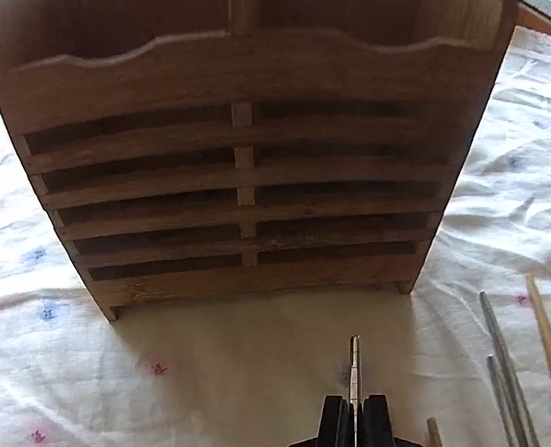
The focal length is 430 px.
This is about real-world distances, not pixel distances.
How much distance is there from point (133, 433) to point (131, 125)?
0.107 meters

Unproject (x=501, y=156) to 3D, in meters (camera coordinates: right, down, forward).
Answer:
(0.150, -0.051, 0.261)

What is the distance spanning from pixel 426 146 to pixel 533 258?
0.117m

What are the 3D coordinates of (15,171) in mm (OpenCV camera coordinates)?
(-182, -43, 259)

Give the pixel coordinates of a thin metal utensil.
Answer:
(356, 361)

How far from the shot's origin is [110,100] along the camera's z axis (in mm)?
108

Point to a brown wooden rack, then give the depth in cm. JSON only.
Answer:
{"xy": [240, 171], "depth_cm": 13.0}

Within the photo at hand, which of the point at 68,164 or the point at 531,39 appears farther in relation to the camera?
the point at 531,39

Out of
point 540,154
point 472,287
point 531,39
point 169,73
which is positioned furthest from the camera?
point 531,39

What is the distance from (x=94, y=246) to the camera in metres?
0.146

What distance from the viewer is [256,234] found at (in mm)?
151

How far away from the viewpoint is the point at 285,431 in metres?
0.140

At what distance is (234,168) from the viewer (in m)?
0.129

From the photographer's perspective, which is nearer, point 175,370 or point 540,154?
point 175,370

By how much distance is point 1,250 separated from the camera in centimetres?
20.7

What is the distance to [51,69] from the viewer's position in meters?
0.098

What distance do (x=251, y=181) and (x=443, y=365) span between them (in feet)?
0.343

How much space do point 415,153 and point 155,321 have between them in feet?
0.400

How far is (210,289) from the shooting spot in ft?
0.560
